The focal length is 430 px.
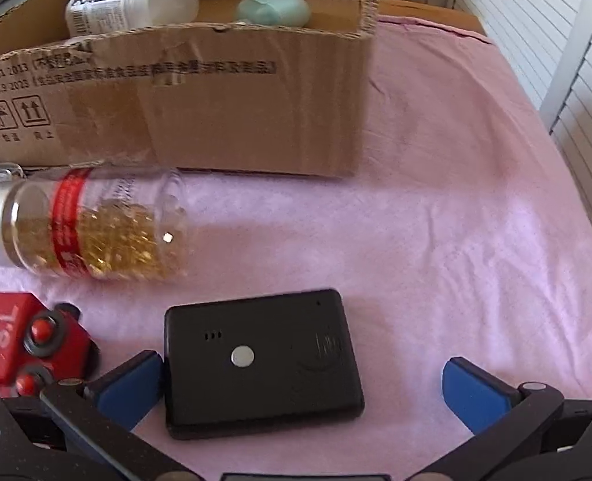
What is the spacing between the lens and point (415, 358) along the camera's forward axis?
0.153 meters

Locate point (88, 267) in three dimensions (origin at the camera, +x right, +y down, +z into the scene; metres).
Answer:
(-0.080, 0.010, 0.152)

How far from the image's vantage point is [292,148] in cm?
19.0

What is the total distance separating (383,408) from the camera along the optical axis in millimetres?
142

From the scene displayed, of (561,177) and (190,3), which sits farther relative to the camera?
(190,3)

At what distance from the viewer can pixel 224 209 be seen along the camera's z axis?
19.9 cm

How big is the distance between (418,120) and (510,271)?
0.371 feet

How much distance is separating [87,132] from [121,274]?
3.32 inches

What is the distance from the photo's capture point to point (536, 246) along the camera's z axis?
0.597ft

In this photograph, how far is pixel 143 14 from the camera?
245mm

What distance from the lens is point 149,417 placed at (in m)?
0.138

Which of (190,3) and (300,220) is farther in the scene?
(190,3)

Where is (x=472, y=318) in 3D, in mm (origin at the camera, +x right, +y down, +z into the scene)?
(72, 31, 163)

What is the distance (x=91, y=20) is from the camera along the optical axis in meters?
0.254

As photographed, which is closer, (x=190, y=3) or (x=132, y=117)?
(x=132, y=117)

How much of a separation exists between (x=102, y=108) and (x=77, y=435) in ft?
0.514

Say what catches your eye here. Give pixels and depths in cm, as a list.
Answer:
- red toy train (14,342): 12.4 cm
- capsule bottle (83,232): 14.4 cm
- cardboard box (158,105): 17.7 cm

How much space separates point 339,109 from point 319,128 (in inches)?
0.50
